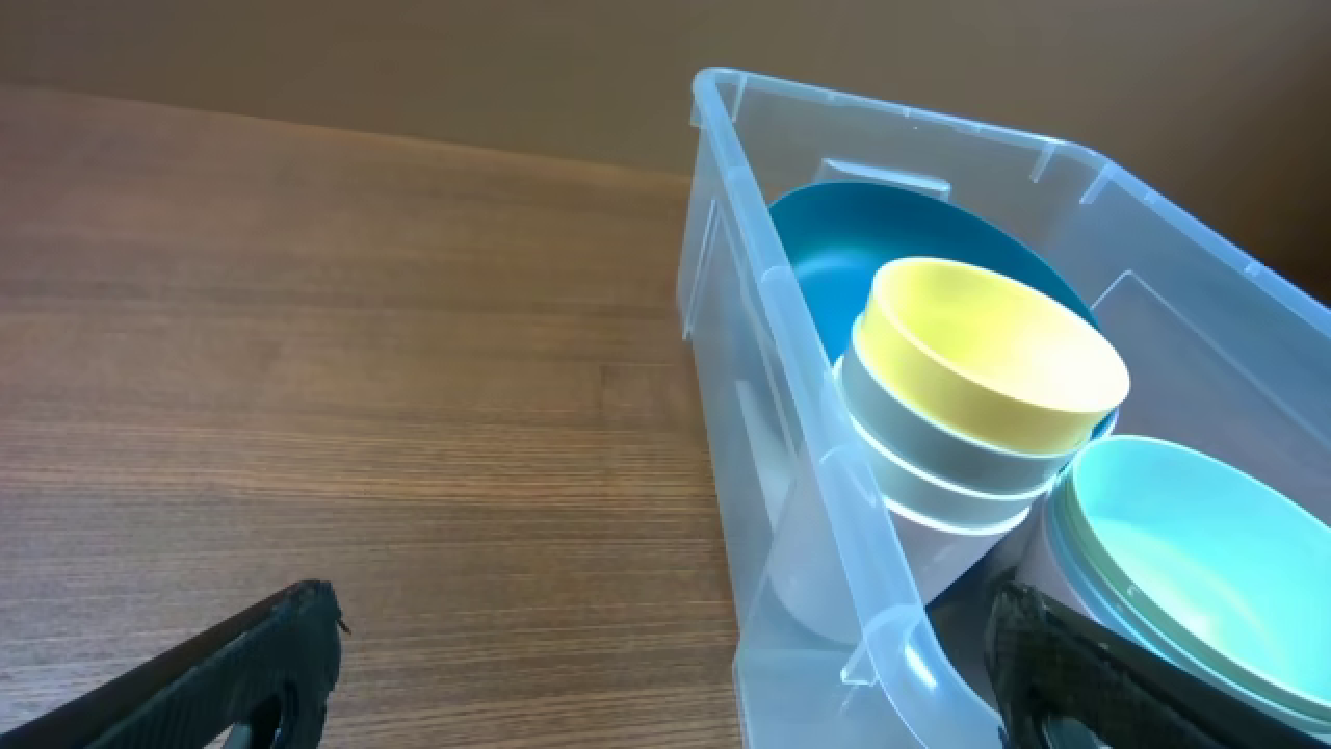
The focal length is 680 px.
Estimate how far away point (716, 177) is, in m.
0.314
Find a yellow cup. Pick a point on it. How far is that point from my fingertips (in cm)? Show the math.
Where the fingertips would meet: at (660, 614), depth ≈ 9.5 cm
Yellow cup: at (982, 352), depth ≈ 21.9 cm
Forward = object depth − fingertip depth = 21.9 − 9.5 = 12.4 cm
Right of the fingertips ≈ 10.4 cm
Down from the fingertips ≈ -4.1 cm
Straight-line distance = √(forward² + right² + down²) = √(12.4² + 10.4² + (-4.1)²) = 16.7 cm
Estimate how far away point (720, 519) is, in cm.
31.0
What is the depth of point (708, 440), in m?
0.349
